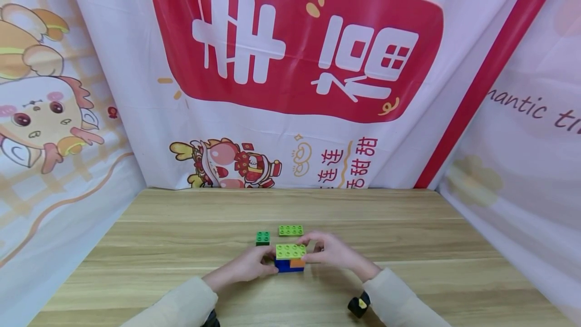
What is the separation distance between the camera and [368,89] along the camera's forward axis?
0.58 m

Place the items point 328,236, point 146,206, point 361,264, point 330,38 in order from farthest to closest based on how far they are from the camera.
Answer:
point 146,206 → point 330,38 → point 328,236 → point 361,264

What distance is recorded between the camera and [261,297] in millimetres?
440

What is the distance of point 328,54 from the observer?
0.53 m

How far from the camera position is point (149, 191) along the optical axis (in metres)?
0.70

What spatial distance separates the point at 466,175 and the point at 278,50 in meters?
0.70

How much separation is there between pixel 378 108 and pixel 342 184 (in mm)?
308

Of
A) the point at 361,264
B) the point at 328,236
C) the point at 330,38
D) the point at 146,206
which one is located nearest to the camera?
the point at 361,264

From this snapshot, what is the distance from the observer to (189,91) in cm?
55.5

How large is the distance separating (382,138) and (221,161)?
502 mm

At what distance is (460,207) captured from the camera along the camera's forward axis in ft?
2.32

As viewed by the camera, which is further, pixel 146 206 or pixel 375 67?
pixel 146 206

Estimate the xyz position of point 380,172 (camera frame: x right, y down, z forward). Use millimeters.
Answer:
(300, 35, 761)

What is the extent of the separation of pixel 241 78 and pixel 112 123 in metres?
0.38

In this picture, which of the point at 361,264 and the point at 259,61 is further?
the point at 259,61

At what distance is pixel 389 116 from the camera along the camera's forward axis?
2.071 ft

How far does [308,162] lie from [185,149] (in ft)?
1.26

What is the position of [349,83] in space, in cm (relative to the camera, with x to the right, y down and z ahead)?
(14.2, -22.9, 56.8)

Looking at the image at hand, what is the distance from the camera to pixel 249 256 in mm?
428

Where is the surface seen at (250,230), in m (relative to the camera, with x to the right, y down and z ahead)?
(-0.118, 0.201, 0.586)

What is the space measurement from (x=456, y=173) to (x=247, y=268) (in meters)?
0.73

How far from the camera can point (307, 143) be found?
671 mm
